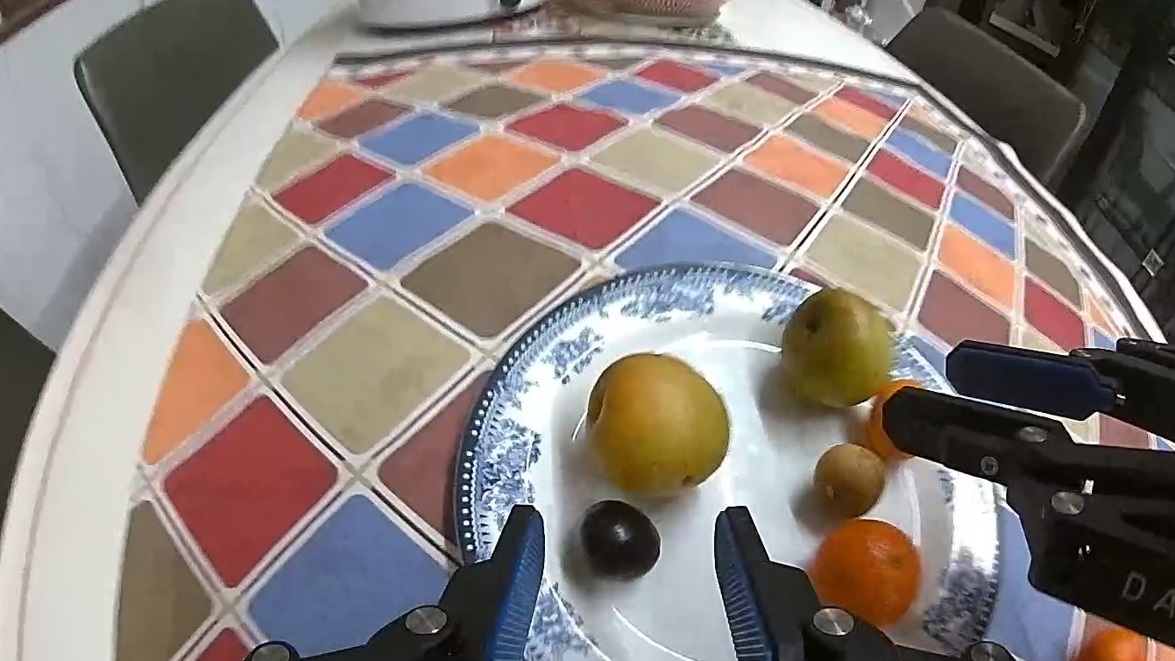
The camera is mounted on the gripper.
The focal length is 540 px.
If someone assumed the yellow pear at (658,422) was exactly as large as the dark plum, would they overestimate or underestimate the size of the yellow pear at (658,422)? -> underestimate
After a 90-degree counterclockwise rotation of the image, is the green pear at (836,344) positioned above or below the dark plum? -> above
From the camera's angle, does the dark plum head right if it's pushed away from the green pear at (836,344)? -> no
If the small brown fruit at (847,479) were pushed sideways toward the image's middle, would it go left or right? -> left
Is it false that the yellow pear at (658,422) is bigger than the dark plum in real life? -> no
